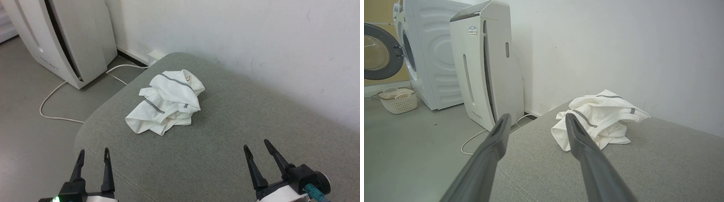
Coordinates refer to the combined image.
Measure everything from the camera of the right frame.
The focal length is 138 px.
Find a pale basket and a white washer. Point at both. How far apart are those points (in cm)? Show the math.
Pale basket: pixel (399, 102), depth ≈ 119.3 cm
White washer: pixel (428, 55), depth ≈ 113.8 cm
Offset in the image plane ≈ 52.3 cm
Depth offset = 119.3 − 113.8 = 5.5 cm
Distance = √(offset in the image plane² + depth offset²) = √(52.3² + 5.5²) = 52.6 cm
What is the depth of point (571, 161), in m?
0.299
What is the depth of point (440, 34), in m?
1.138
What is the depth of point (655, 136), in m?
0.355
